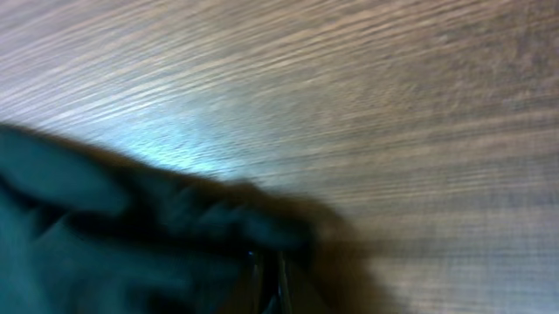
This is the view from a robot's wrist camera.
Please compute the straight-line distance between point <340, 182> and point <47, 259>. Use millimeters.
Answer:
roughly 142 mm
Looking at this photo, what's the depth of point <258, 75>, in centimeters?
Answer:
roughly 11.3 cm
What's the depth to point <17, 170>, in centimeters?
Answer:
roughly 15.2 cm
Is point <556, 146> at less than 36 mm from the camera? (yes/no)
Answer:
no
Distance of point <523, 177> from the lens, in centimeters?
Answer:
roughly 8.3 cm
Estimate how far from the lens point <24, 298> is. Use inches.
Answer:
roughly 5.5 in
